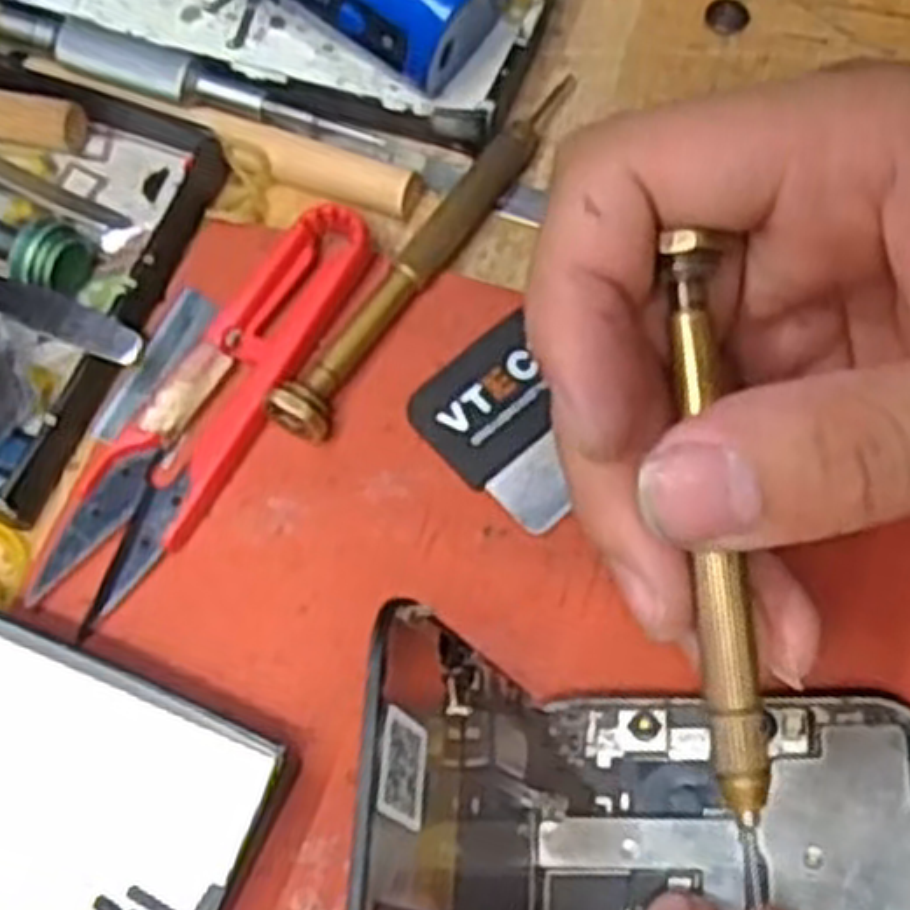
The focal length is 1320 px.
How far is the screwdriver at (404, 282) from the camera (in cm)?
29.0
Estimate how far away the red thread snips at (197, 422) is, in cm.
27.4
